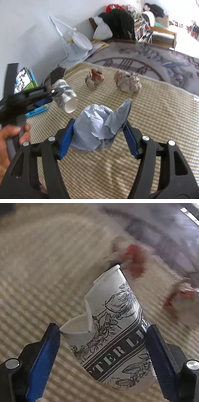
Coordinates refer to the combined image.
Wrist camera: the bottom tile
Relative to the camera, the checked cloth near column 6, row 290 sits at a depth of 0.203 m.
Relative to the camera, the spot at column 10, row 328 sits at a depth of 0.190 m.
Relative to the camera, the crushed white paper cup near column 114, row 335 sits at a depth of 0.116 m.
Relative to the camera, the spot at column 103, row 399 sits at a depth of 0.200 m.
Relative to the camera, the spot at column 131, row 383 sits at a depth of 0.124 m.
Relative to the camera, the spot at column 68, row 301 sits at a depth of 0.234 m.
